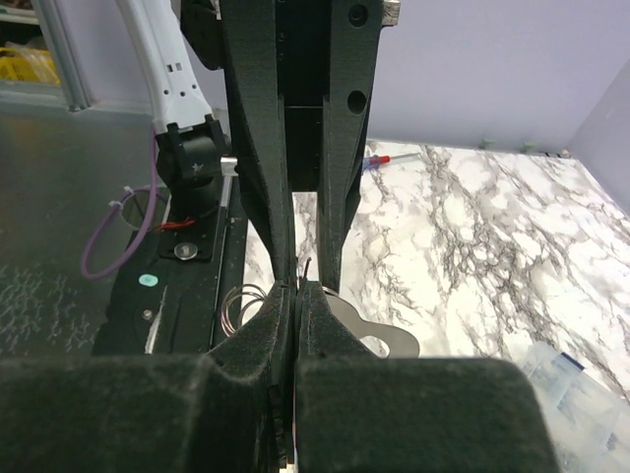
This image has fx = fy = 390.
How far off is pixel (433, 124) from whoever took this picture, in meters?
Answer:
Somewhere near 0.824m.
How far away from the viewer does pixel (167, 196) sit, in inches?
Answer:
I'd say 23.0in.
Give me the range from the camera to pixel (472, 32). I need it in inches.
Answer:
It's about 27.2in away.
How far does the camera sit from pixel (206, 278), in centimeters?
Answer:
The camera is 50.1cm from pixel (206, 278).
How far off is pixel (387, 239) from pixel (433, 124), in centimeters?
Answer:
It comes to 36.8cm.
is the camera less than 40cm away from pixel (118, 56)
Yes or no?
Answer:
No.
